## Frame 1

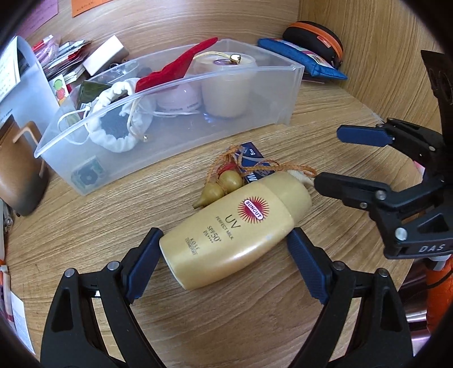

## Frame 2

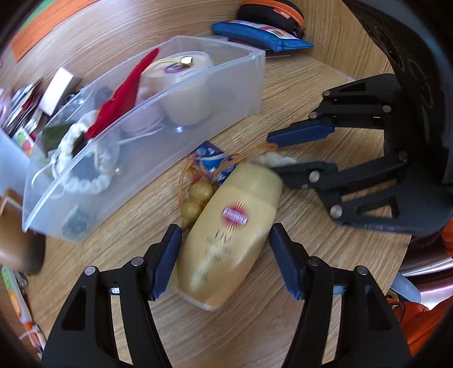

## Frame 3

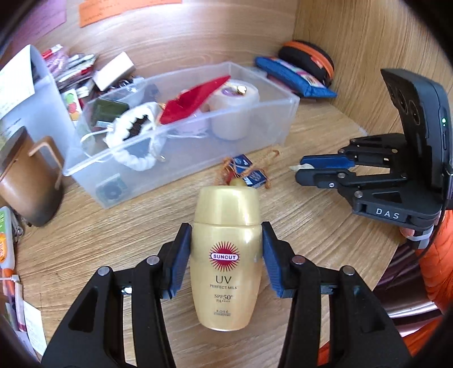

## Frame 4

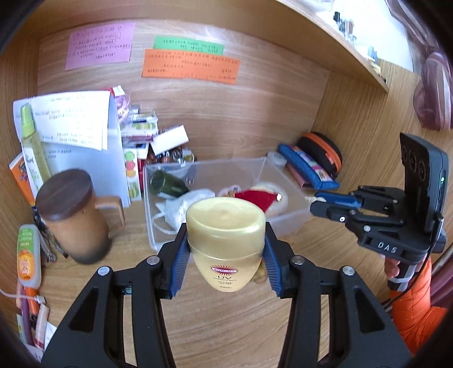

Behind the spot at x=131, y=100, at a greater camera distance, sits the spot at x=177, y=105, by 2.0 inches.
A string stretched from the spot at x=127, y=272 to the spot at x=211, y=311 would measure 6.6 inches.
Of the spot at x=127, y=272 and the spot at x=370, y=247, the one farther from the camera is the spot at x=370, y=247.
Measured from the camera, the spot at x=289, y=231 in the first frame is 4.1 inches away.
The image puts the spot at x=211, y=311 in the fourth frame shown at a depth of 7.1 inches.
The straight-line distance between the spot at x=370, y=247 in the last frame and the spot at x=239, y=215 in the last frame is 5.0 inches.
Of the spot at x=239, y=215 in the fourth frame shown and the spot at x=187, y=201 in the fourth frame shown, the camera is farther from the spot at x=187, y=201 in the fourth frame shown.
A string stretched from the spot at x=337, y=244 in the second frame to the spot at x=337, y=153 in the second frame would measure 3.7 inches.
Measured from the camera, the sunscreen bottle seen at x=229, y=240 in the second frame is 3.8 inches away.
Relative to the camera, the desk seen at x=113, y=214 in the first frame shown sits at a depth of 5.0 inches.
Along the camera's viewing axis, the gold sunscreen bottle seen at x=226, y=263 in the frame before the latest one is 3.8 inches out.
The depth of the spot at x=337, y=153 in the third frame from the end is 6.1 inches.
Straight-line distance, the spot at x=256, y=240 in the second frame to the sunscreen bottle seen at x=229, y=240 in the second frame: 0.6 inches.
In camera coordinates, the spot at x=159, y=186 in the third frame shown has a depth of 7.3 inches.
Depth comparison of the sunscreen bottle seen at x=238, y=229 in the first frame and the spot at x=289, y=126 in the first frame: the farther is the spot at x=289, y=126 in the first frame.
